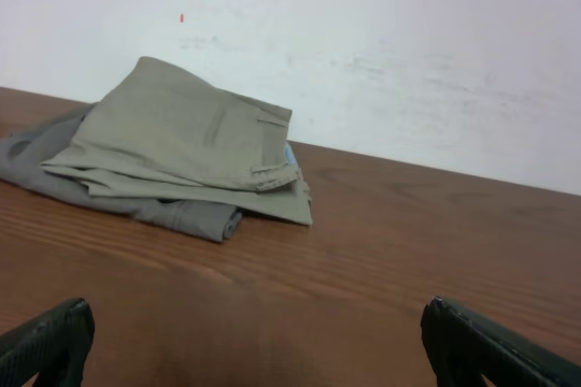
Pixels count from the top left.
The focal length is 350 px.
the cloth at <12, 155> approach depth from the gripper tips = 0.295 m
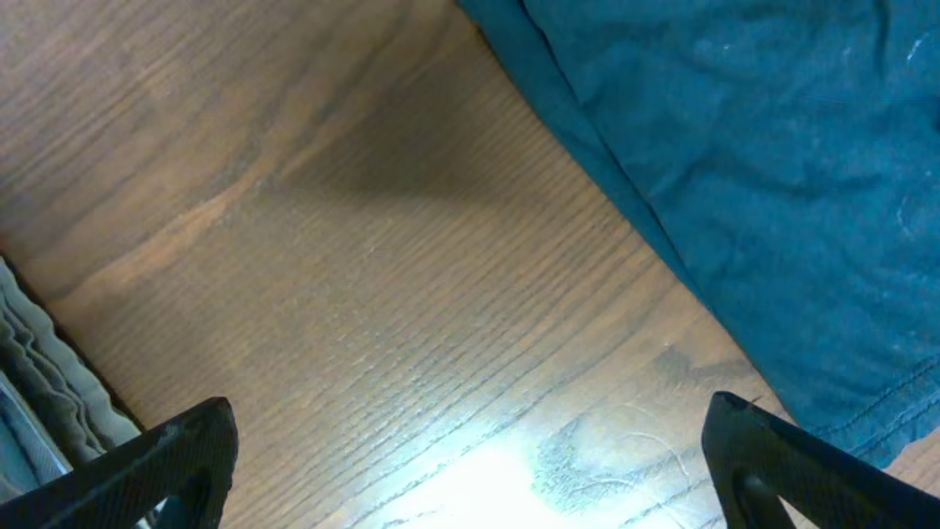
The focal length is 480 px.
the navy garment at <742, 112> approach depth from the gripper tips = 0.168 m
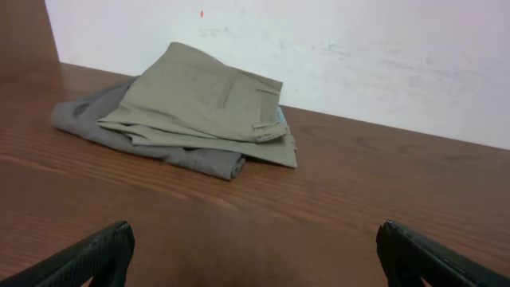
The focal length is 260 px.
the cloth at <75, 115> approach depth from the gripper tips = 0.296 m
